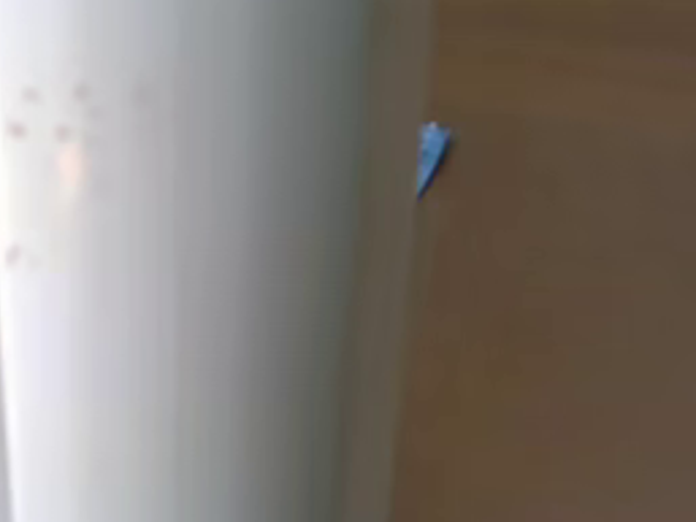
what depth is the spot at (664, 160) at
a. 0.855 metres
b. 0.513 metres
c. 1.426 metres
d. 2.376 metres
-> b
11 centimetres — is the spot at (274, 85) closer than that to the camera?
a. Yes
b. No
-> a
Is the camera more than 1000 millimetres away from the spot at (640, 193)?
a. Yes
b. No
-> b
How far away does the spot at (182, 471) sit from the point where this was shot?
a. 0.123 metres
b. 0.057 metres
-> b
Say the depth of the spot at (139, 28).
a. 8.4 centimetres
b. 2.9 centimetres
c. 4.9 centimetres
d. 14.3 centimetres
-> c
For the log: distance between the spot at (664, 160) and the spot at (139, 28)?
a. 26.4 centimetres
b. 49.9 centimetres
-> b
